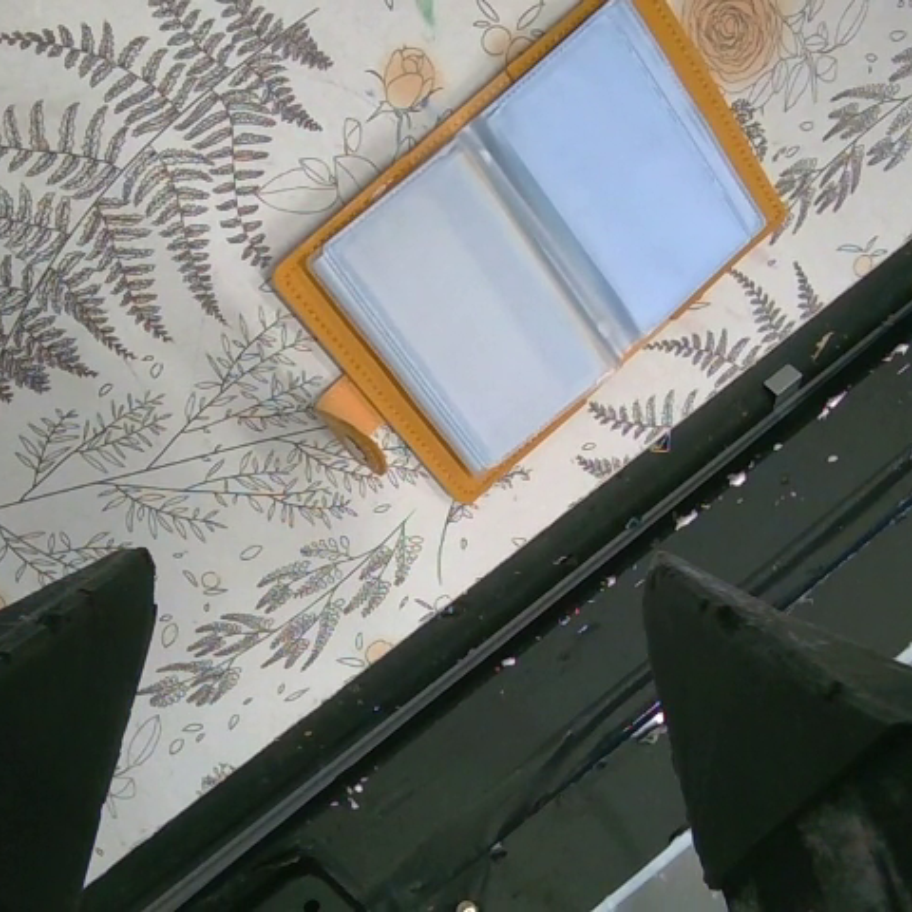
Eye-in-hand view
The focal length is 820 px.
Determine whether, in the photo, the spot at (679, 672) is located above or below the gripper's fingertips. The spot at (679, 672) appears below the gripper's fingertips in the photo.
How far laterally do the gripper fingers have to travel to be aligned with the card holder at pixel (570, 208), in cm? Measured sideways from the fingers, the position of the card holder at pixel (570, 208) is 5.7 cm to the right.
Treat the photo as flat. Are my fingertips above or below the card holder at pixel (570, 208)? The fingertips appear below the card holder at pixel (570, 208) in the photo.
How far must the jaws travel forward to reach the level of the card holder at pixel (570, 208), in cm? Along where the gripper points, the separation between its tips and the card holder at pixel (570, 208) is 15.6 cm.
